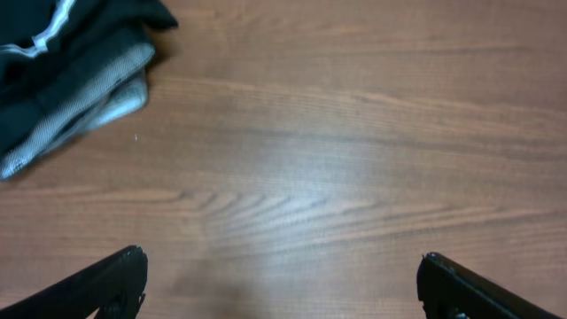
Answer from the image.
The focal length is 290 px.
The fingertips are 266 millimeters off the table.
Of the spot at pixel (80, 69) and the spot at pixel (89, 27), the spot at pixel (80, 69) is lower.
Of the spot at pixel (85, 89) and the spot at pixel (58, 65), the spot at pixel (58, 65) is higher.
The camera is 366 millimeters above the table.
